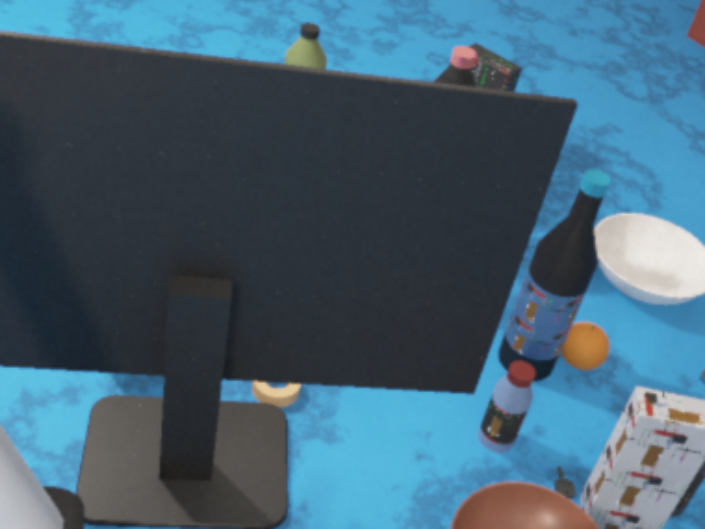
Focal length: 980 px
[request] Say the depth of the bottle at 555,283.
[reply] 1152 mm, roughly.
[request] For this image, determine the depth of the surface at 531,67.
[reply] Somewhere near 1913 mm.
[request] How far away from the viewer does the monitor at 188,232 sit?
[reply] It's 865 mm away.
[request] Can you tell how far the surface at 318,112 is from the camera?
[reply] The depth is 790 mm.
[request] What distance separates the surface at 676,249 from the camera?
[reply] 1482 mm, roughly.
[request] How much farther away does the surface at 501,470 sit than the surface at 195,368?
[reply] 202 mm, approximately.
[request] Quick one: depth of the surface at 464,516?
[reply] That's 1040 mm.
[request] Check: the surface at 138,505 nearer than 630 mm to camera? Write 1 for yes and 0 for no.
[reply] 0
